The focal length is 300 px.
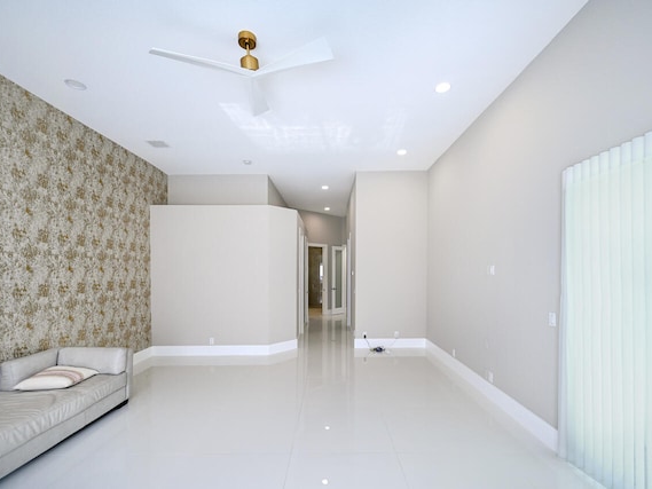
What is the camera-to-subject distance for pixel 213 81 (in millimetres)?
2843

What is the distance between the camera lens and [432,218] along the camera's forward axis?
5.16 meters

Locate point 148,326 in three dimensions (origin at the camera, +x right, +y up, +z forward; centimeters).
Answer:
(-292, -137, 516)

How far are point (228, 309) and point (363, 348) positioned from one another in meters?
2.47

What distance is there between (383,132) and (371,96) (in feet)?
2.85

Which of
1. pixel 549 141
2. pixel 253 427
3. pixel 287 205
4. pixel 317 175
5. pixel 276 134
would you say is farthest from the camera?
pixel 287 205

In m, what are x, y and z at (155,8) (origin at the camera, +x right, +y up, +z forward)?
(-1.12, 1.56, 2.05)

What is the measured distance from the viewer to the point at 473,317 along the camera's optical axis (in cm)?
363

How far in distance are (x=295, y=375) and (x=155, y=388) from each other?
1731 millimetres

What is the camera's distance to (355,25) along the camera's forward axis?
7.04 feet

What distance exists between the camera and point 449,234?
4399 mm

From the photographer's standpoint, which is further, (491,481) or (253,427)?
(253,427)

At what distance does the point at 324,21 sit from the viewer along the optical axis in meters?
2.12

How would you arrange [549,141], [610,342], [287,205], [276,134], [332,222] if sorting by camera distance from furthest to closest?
[332,222] → [287,205] → [276,134] → [549,141] → [610,342]

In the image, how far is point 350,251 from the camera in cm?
692

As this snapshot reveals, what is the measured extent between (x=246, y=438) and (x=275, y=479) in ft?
2.06

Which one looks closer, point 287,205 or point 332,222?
point 287,205

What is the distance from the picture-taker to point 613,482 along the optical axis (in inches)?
69.7

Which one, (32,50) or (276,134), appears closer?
(32,50)

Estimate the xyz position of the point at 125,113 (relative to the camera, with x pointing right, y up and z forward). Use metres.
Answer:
(-2.24, 1.47, 3.52)

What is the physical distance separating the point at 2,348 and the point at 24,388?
45cm

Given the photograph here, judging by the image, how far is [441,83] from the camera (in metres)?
2.78

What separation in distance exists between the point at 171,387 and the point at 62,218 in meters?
2.34
